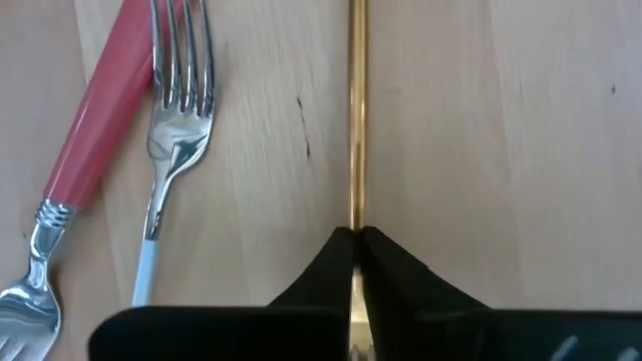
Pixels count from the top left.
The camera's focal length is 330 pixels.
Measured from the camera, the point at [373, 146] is 11.0 centimeters away.
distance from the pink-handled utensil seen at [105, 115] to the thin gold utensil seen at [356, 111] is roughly 8.3 centimeters
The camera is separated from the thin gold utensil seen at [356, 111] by 10.9 centimeters.
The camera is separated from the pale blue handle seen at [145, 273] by 11.2 centimeters.
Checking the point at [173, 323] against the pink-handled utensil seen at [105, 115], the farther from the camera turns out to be the pink-handled utensil seen at [105, 115].
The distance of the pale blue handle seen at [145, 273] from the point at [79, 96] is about 6.6 centimeters.
